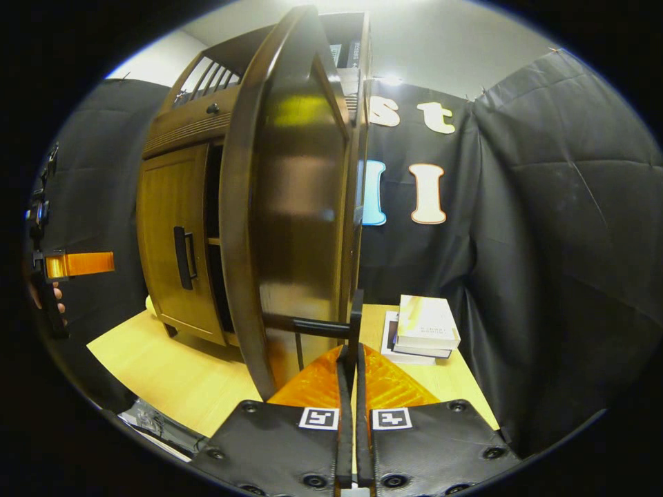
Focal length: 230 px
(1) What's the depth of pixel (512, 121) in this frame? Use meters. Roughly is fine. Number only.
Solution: 0.53
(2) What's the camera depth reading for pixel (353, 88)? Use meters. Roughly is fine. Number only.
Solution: 0.28
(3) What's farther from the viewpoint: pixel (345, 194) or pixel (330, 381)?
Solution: pixel (345, 194)
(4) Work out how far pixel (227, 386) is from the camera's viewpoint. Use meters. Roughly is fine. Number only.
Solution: 0.39
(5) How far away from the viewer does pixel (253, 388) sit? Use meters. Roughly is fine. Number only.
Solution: 0.41
